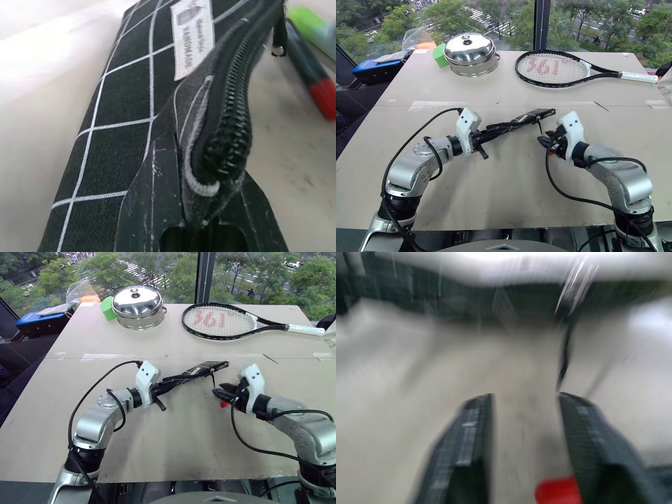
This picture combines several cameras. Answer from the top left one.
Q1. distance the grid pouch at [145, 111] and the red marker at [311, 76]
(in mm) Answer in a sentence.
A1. The distance separating the grid pouch at [145, 111] and the red marker at [311, 76] is roughly 150 millimetres.

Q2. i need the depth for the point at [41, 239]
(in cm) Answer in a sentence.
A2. Measured from the camera, the point at [41, 239] is 11.8 centimetres away.

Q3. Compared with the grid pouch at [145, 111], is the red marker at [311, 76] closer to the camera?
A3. no

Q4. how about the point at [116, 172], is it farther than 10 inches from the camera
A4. no

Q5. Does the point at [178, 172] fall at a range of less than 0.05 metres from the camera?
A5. no

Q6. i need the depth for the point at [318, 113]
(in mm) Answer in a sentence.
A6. Looking through the camera, the point at [318, 113] is about 201 millimetres away.

